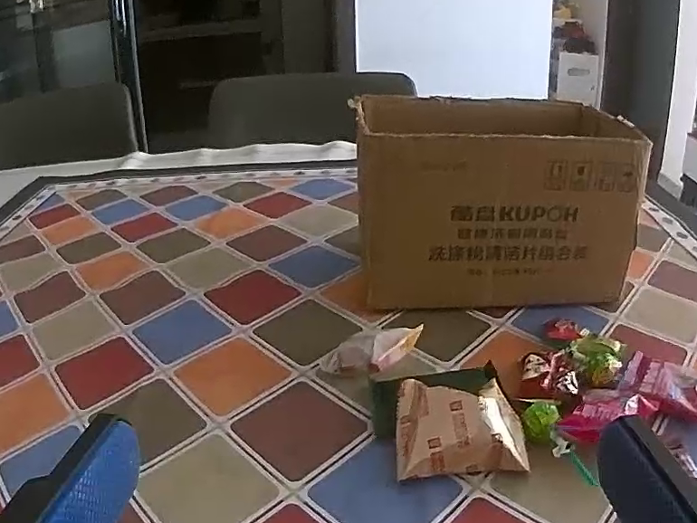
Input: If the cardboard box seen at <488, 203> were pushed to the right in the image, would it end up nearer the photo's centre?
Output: No.
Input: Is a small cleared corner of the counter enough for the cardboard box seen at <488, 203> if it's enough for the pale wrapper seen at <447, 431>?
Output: No.
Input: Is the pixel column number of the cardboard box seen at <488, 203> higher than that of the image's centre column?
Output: Yes.
